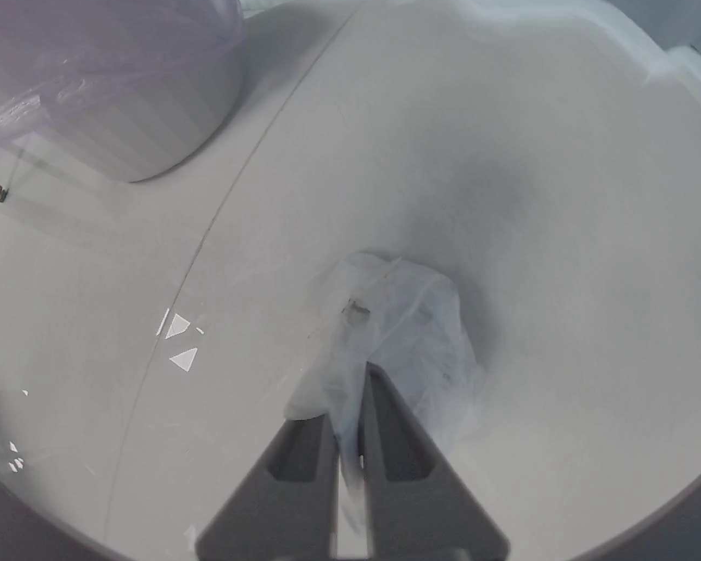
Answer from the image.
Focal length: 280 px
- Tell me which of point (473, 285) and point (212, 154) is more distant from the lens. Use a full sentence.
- Between point (473, 285) and point (212, 154), the more distant from the lens is point (212, 154).
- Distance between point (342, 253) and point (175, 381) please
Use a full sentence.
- Point (342, 253) and point (175, 381) sit about 0.137 m from each other.
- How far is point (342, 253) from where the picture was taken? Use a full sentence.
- From where the picture was taken, point (342, 253) is about 0.161 m away.
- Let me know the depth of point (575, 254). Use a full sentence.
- Looking through the camera, point (575, 254) is about 0.143 m away.
